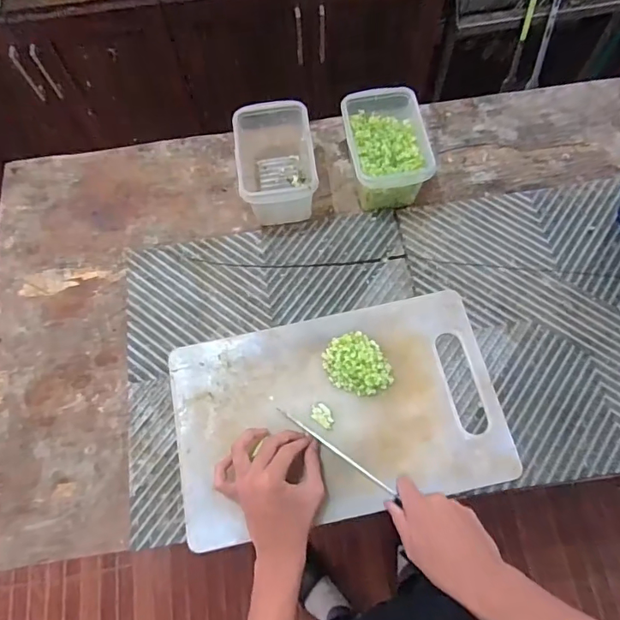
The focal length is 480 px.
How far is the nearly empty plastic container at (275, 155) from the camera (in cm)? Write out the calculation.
Edges: (268, 101), (283, 224)
True size: about 17.8 cm
Apparent size = sqrt((283 - 268)^2 + (224 - 101)^2) = 124 px
Distance from the camera = focal length * true size / apparent size = 480 * 17.8 / 124 = 68.9 cm
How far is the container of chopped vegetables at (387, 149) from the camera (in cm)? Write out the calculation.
Edges: (376, 88), (402, 207)
True size: about 17.4 cm
Apparent size = sqrt((402 - 376)^2 + (207 - 88)^2) = 122 px
Distance from the camera = focal length * true size / apparent size = 480 * 17.4 / 122 = 68.5 cm
